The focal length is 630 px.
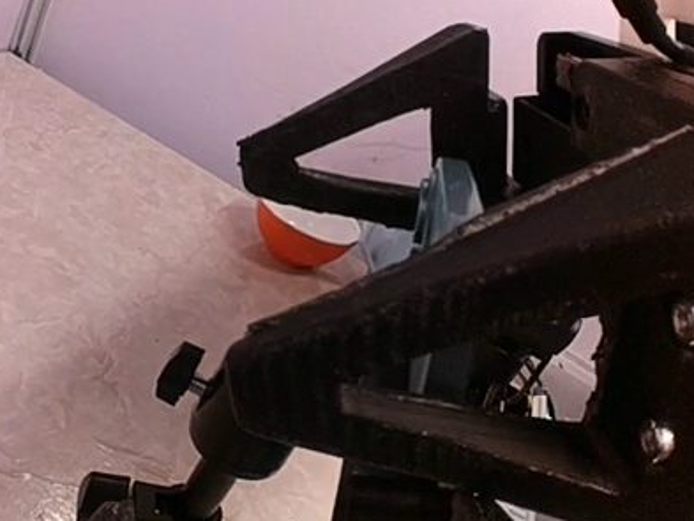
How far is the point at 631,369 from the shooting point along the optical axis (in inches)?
3.39

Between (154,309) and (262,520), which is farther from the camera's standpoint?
(154,309)

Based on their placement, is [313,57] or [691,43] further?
[313,57]

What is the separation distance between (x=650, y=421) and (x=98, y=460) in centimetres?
33.1

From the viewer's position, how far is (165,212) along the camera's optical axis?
0.616 metres

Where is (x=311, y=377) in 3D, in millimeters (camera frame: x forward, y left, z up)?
(85, 5, -16)

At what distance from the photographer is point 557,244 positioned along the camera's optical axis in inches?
2.96

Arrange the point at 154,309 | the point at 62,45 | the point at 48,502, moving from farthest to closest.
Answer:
the point at 62,45
the point at 154,309
the point at 48,502

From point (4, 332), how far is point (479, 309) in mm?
390

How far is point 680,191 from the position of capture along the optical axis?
72 millimetres

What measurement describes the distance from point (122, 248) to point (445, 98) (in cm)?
43.0

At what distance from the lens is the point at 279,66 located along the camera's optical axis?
30.18 inches

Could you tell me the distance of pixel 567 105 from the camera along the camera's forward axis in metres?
0.157

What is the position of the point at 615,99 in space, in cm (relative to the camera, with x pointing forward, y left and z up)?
(10.8, -5.1, 2.9)

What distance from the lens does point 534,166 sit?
0.166 metres

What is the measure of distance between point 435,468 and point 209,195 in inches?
25.26

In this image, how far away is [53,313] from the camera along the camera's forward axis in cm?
41.8

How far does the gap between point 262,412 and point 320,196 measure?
0.097 m

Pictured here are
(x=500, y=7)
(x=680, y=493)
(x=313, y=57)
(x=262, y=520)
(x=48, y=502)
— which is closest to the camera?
(x=680, y=493)

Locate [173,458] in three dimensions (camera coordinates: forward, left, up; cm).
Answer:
(36.9, 10.6, -12.5)

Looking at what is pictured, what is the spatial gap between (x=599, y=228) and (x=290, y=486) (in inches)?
14.37

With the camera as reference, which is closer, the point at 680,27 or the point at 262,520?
the point at 680,27

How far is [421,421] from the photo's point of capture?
0.089m
